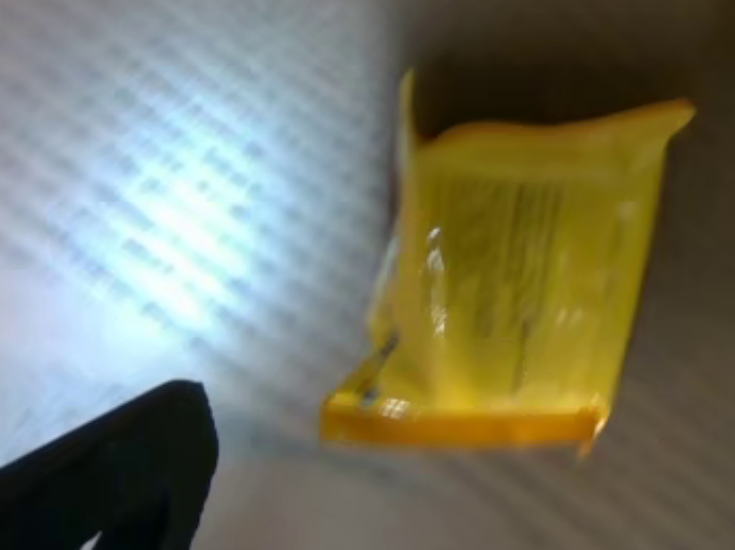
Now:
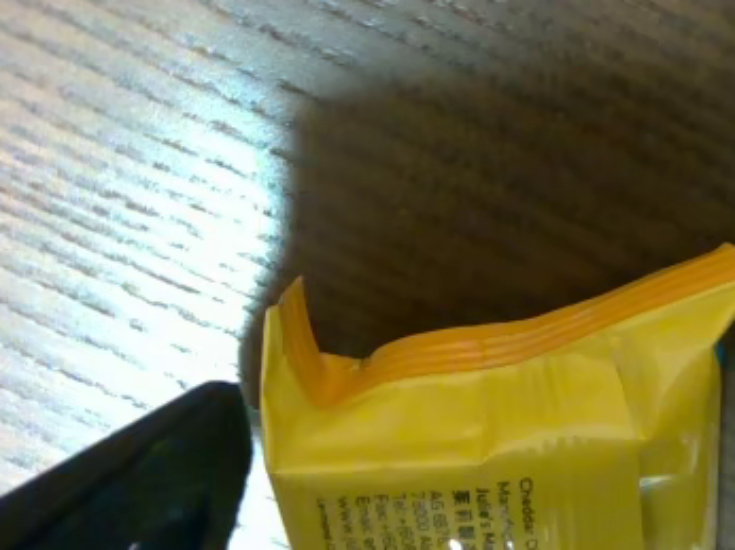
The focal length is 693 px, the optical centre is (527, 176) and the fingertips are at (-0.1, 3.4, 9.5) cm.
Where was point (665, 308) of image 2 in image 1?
[638, 124]
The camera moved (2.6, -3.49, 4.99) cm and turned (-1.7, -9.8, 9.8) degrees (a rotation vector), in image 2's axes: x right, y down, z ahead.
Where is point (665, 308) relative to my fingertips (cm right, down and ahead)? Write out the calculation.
In image 1: (638, 124)
Lens distortion: small
Corrected for the turn = (638, 124) rotated by (1.7, 9.8, -9.8) degrees = (751, 71)
Disparity in y = 71 - 308 = -237 px
Pixels from centre = 71 - 176 = -105 px
Depth = (focal length * move down - pixels from centre * move ahead) / disparity = (693 * (-3.49) - (-105) * 4.99) / (-237) = (-2418.57 - (-523.95)) / (-237) = -1894.62 / (-237) = 8.0 cm
Right of the camera = (x - centre x) * depth / focal length = (665 - 527) * 8.0 / 693 = 1.6 cm
Down from the camera = (y - centre y) * depth / focal length = (308 - 176) * 8.0 / 693 = 1.5 cm
Offset = (right, down, depth) - fingertips = (1.6, 1.5, 8.0) - (-0.1, 3.4, 9.5) = (1.7, -1.9, -1.5) cm
Would closing now pinch that exact spot? no
